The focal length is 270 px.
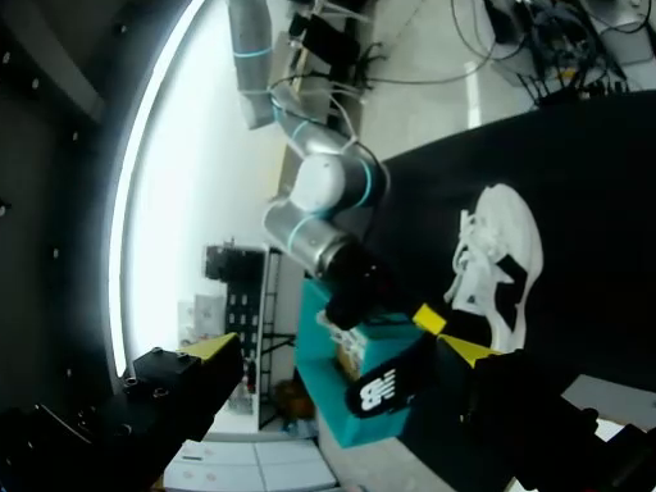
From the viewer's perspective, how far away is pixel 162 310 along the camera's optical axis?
111.19 inches

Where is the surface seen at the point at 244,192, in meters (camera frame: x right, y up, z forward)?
(-1.000, 0.624, 3.069)

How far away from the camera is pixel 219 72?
276.7cm

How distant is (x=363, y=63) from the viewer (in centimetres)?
247.0

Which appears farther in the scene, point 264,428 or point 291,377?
point 291,377

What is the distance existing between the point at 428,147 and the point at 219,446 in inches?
140.12

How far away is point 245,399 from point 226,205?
8.141ft

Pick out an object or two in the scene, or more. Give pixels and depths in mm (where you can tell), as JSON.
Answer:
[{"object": "insole", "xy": [388, 387]}, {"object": "sneaker", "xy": [499, 262], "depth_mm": 298}]

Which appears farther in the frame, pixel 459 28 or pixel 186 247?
pixel 186 247

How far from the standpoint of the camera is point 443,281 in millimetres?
489

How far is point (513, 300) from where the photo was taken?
11.04 inches

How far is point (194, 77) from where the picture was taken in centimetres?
265.6

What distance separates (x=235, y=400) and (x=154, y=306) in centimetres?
158.1

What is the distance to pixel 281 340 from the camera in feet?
11.205

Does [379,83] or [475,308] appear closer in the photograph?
[475,308]

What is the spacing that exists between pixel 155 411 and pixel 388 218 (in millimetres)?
692

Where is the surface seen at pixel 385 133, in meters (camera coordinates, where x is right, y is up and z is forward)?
(0.505, 1.003, 2.243)

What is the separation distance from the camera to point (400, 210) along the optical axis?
0.652 metres
